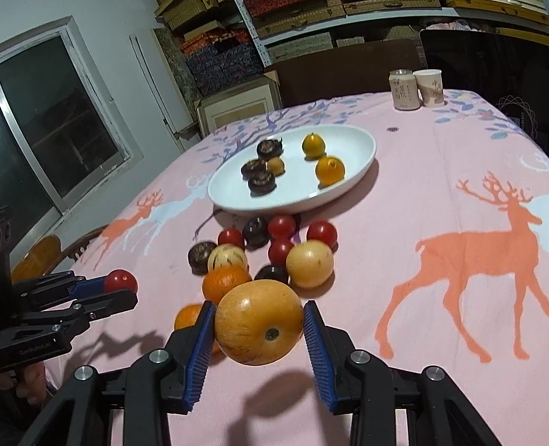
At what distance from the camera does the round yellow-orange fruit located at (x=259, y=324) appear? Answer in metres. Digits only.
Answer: 0.103
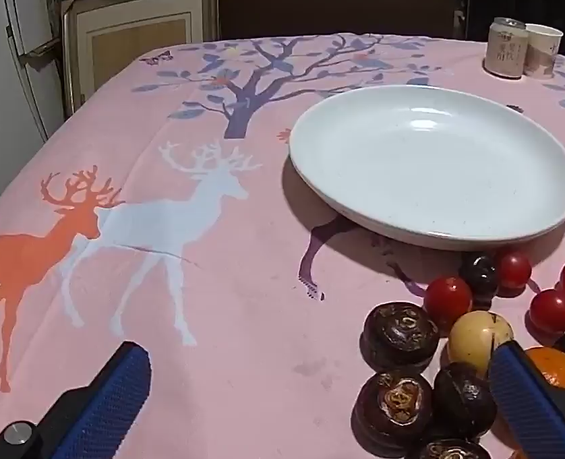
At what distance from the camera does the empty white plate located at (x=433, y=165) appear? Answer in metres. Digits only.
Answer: 0.359
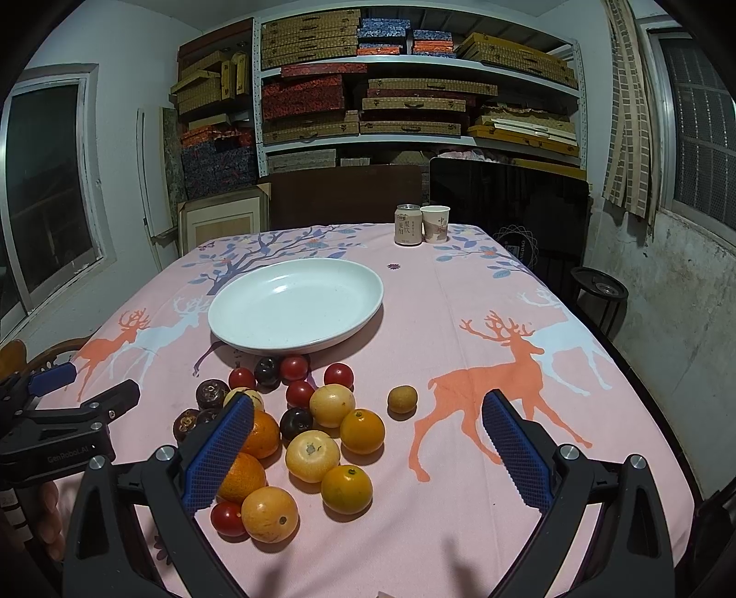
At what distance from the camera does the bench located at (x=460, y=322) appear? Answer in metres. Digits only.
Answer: 0.379
